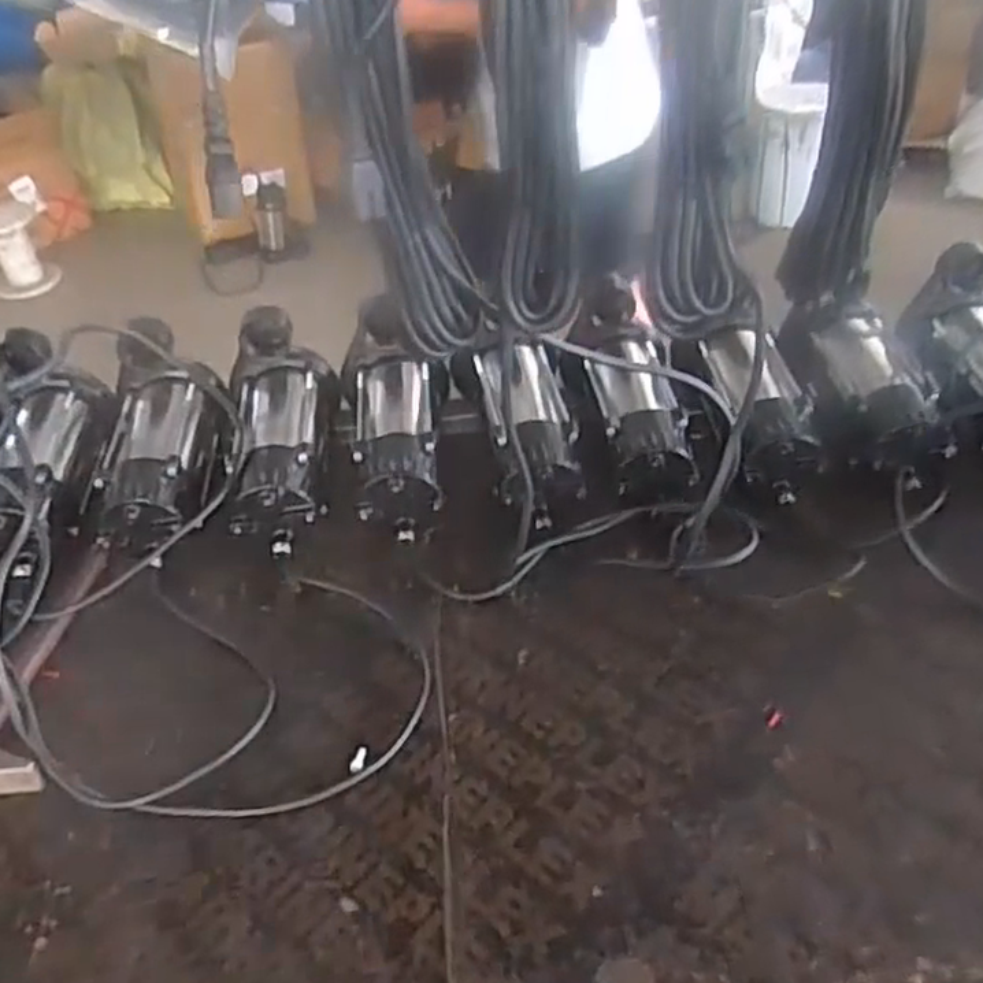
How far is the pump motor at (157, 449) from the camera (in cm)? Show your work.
Opposite edges: (161, 320), (128, 553)
Physical size ≈ 24.8 cm
Apparent size = sqrt((161 - 128)^2 + (553 - 320)^2) = 235 px
Focal length ≈ 950 px
Distance from the camera = focal length * physical size / apparent size = 950 * 24.8 / 235 = 100.3 cm
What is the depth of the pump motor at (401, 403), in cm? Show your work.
Opposite edges: (394, 304), (394, 535)
Physical size ≈ 25.2 cm
Apparent size = 535 - 304 = 231 px
Distance from the camera = focal length * physical size / apparent size = 950 * 25.2 / 231 = 103.6 cm
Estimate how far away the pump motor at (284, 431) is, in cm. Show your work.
Opposite edges: (282, 308), (279, 558)
Physical size ≈ 26.7 cm
Apparent size = sqrt((282 - 279)^2 + (558 - 308)^2) = 250 px
Distance from the camera = focal length * physical size / apparent size = 950 * 26.7 / 250 = 101.5 cm
